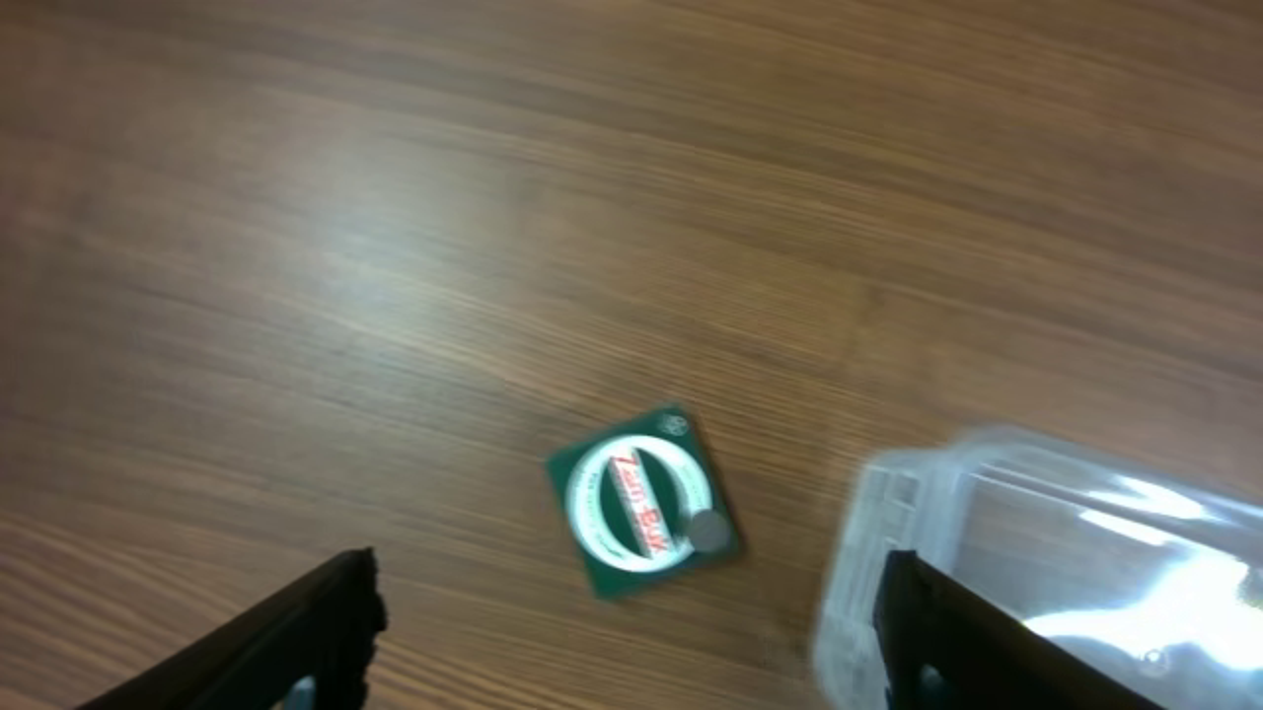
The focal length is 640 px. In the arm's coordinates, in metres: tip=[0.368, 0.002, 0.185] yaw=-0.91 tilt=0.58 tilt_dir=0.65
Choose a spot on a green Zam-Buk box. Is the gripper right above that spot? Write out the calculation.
Green Zam-Buk box: pixel (634, 476)
Where the gripper would land: (626, 487)
Gap right in the picture: about 0.003 m
Gap up in the picture: about 0.004 m
Picture right, in the arm's axes = (cos(yaw), sin(yaw)) = (cos(-0.91), sin(-0.91)) = (0.614, -0.790)
Picture up, in the arm's axes = (-sin(yaw), cos(yaw)) = (0.790, 0.614)
Move = gap right * picture right + gap up * picture up = 0.003 * (0.614, -0.790) + 0.004 * (0.790, 0.614) = (0.005, 0.000) m
New position = tip + move = (0.368, 0.002) + (0.005, 0.000) = (0.373, 0.002) m
Distance to move = sqrt(0.005^2 + 0.000^2) = 0.005 m
Lined up (within 0.02 m)? 0.005 < 0.02, so yes
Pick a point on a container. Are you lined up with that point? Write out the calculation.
Container: pixel (1108, 551)
Where the gripper would land: (626, 487)
Gap right in the picture: about 0.222 m
Gap up in the picture: about -0.031 m
Picture right, in the arm's axes = (cos(yaw), sin(yaw)) = (cos(-0.91), sin(-0.91)) = (0.614, -0.790)
Picture up, in the arm's axes = (-sin(yaw), cos(yaw)) = (0.790, 0.614)
Move = gap right * picture right + gap up * picture up = 0.222 * (0.614, -0.790) + (-0.031) * (0.790, 0.614) = (0.112, -0.194) m
New position = tip + move = (0.368, 0.002) + (0.112, -0.194) = (0.480, -0.192) m
Distance to move = sqrt(0.112^2 + (-0.194)^2) = 0.224 m
Lined up (within 0.02 m)? 0.224 >= 0.02, so no
